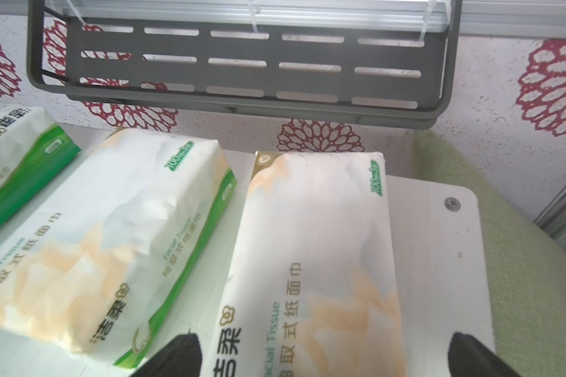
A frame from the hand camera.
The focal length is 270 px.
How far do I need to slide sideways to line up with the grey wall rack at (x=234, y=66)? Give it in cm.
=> 11.2 left
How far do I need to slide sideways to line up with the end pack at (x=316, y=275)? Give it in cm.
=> 0.4 left
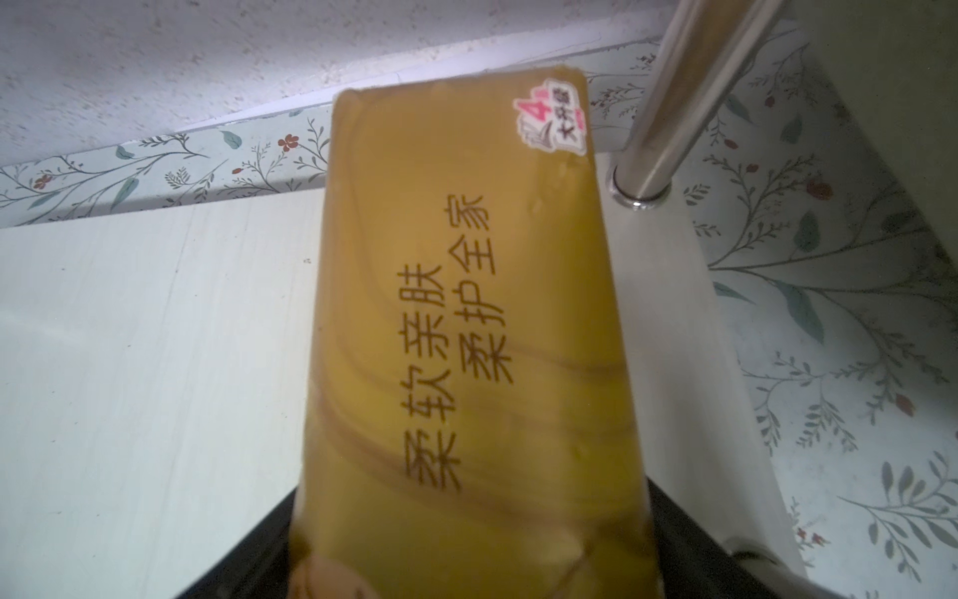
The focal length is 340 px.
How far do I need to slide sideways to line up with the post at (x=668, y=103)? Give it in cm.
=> 7.1 right
